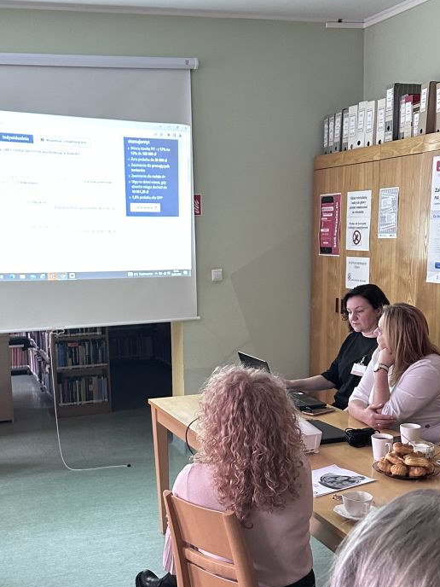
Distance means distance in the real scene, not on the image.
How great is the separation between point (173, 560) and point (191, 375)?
11.0 feet

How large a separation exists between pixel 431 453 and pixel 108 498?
222 cm

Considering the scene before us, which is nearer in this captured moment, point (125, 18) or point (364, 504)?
point (364, 504)

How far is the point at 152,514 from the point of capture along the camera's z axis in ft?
13.3

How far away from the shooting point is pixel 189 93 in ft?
17.4

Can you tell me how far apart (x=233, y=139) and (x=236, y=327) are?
4.33 ft

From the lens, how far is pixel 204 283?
545 cm

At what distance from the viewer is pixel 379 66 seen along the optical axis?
5.53 meters

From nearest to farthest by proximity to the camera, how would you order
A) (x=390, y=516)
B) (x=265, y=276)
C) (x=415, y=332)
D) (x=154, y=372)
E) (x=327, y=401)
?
1. (x=390, y=516)
2. (x=415, y=332)
3. (x=327, y=401)
4. (x=265, y=276)
5. (x=154, y=372)

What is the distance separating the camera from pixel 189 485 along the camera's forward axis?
2.02m

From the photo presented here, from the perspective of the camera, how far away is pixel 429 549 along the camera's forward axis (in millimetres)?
913

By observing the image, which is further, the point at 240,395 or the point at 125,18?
the point at 125,18

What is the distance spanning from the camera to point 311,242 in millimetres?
5700

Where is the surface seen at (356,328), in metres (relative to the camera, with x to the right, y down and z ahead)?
(0.74, 0.20, 4.16)

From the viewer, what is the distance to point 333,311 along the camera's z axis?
5407 millimetres

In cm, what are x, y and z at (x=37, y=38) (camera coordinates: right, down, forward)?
(-116, -159, 493)

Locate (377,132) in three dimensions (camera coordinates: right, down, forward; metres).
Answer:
(0.97, -0.98, 4.92)

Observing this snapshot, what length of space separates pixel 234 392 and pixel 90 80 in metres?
3.56

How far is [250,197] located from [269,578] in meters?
3.81

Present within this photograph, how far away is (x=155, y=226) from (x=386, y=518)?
14.3ft

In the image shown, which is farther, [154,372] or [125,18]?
[154,372]

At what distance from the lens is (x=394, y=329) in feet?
11.3

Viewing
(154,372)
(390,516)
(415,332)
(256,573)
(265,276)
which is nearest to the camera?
(390,516)
